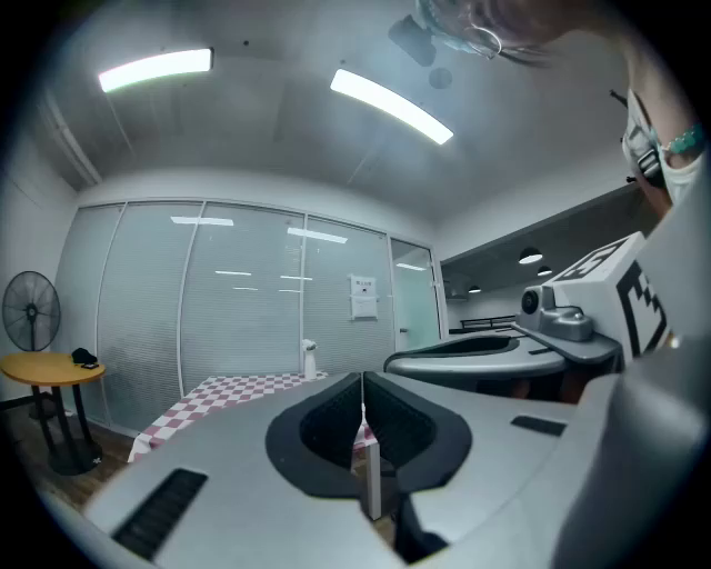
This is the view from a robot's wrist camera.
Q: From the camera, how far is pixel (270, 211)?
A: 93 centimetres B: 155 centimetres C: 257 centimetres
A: B: 155 centimetres
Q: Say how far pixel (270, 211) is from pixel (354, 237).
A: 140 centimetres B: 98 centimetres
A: B: 98 centimetres
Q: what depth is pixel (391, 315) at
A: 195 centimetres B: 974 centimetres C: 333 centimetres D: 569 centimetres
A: A: 195 centimetres
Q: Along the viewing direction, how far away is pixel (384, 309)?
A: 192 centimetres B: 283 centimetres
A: A: 192 centimetres
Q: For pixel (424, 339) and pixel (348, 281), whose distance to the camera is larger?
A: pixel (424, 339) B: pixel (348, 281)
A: A: pixel (424, 339)
